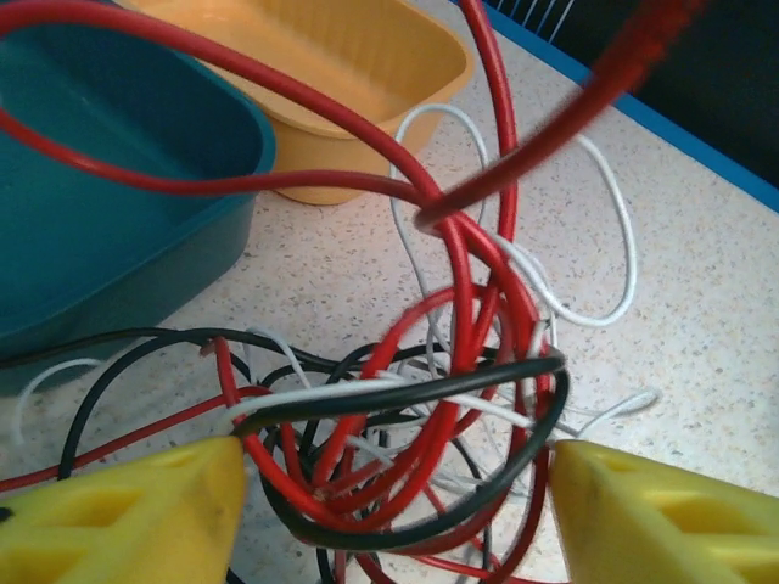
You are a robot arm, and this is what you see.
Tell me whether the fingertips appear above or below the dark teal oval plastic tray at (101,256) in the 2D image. Below
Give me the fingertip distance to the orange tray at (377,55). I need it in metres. 0.32 m
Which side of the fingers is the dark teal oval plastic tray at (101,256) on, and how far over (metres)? Left 0.14 m
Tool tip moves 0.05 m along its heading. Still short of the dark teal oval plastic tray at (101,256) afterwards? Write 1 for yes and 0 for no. 1
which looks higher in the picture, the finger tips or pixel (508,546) The finger tips
